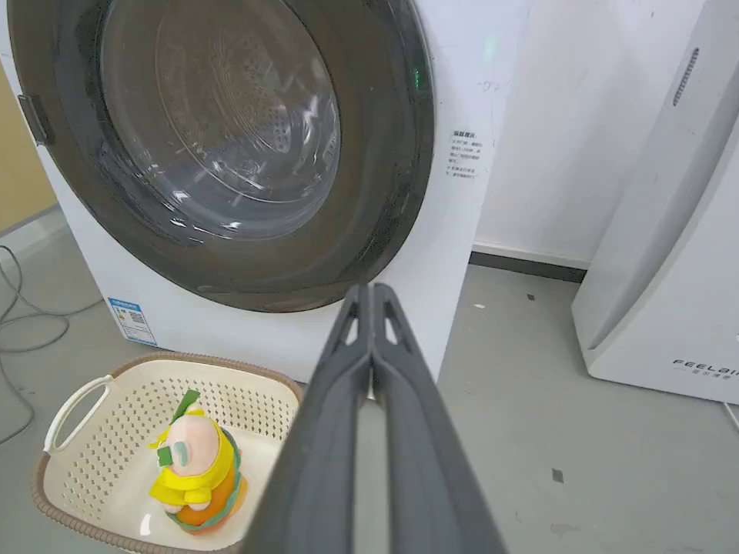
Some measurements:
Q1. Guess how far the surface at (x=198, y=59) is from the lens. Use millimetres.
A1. around 420 millimetres

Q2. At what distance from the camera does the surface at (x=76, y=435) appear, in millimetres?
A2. around 469 millimetres

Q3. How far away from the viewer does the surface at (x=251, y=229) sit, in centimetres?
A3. around 50.8 centimetres

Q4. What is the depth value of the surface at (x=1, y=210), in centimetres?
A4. around 93.9 centimetres

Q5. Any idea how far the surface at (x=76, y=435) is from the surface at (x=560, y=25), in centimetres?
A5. around 100.4 centimetres

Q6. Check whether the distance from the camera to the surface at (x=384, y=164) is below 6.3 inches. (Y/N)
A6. N

